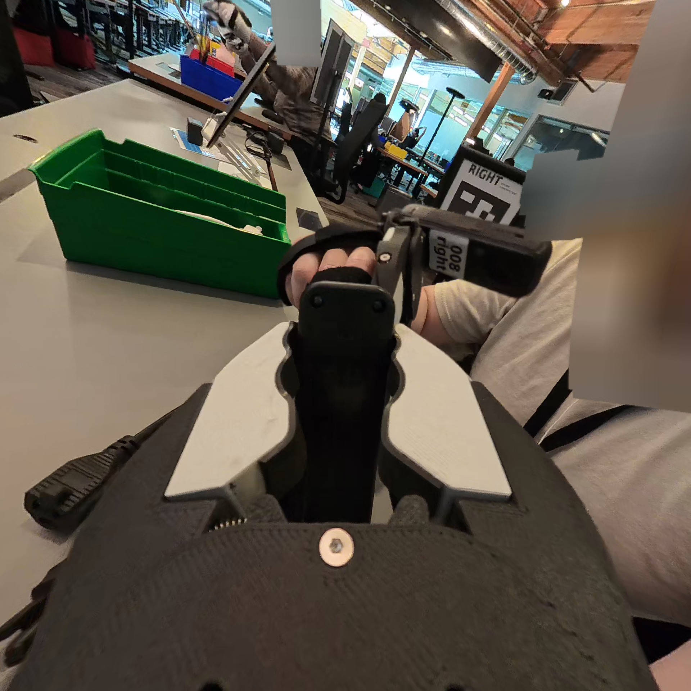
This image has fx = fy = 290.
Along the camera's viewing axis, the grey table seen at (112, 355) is 28.5 cm out.
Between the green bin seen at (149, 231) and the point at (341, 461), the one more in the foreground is the point at (341, 461).
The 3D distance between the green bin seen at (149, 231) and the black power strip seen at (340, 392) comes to 35.6 cm.
